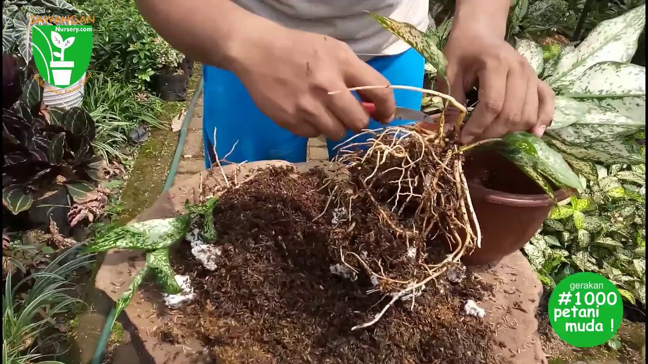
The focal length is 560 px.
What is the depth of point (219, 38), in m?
0.559
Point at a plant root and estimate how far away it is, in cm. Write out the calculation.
Pixel: (401, 207)
Edge pixels: (374, 323), (414, 88)
Apparent span = √((414 - 374)² + (323 - 88)²) = 238 px
Actual span ≈ 25.2 cm
Depth = focal length × actual span / apparent span = 560 × 25.2 / 238 = 59.3 cm
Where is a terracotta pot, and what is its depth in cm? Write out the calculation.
Pixel: (504, 205)
Edge pixels: (497, 153), (509, 253)
Apparent span = √((509 - 497)² + (253 - 153)²) = 101 px
Actual span ≈ 11.4 cm
Depth = focal length × actual span / apparent span = 560 × 11.4 / 101 = 63.2 cm
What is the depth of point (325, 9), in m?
0.725
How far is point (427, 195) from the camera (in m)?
0.581
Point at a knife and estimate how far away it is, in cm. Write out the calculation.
Pixel: (404, 114)
Edge pixels: (362, 106), (436, 120)
Apparent span = √((436 - 362)² + (120 - 106)²) = 75 px
Actual span ≈ 8.5 cm
Depth = focal length × actual span / apparent span = 560 × 8.5 / 75 = 63.5 cm
